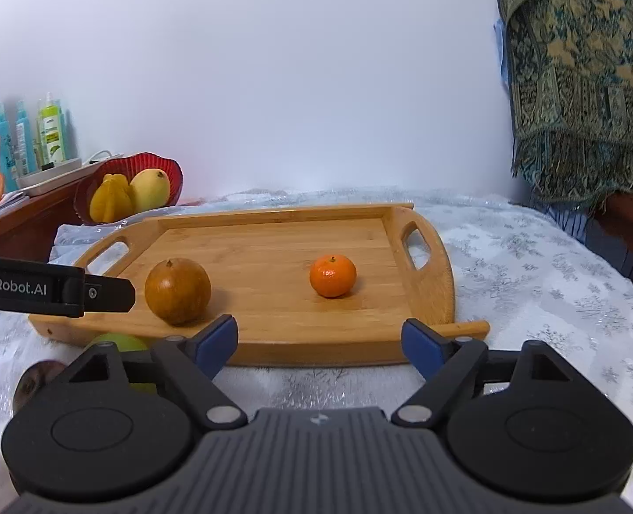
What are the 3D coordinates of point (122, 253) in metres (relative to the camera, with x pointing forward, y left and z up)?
(0.365, 0.247, 0.001)

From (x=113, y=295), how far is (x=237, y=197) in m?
0.50

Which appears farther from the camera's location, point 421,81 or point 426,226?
point 421,81

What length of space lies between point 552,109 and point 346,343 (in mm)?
601

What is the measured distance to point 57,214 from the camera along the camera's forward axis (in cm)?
46.8

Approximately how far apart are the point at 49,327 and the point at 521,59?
0.89 m

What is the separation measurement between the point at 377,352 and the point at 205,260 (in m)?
0.22

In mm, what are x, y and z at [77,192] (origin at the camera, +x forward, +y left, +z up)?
(493, 457, 117)

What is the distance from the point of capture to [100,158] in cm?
68.2

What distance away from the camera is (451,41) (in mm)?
547

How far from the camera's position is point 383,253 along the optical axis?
327mm

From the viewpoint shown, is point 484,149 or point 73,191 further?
point 484,149

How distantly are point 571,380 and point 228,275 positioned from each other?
291mm

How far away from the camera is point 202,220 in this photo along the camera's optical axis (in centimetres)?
43.1

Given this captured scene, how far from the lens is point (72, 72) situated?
61.0 centimetres

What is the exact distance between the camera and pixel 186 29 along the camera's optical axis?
22.50 inches

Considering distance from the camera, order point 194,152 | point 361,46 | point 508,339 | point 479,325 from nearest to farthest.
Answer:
point 479,325 → point 508,339 → point 361,46 → point 194,152

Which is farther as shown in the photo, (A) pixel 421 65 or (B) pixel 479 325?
(A) pixel 421 65

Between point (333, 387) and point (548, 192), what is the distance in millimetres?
558

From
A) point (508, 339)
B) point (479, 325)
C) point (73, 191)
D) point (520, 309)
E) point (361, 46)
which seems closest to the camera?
point (479, 325)

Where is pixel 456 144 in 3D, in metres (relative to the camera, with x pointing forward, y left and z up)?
(0.647, -0.309, 0.247)

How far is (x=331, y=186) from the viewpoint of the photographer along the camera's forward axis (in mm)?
714

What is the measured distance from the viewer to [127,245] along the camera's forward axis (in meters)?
0.37
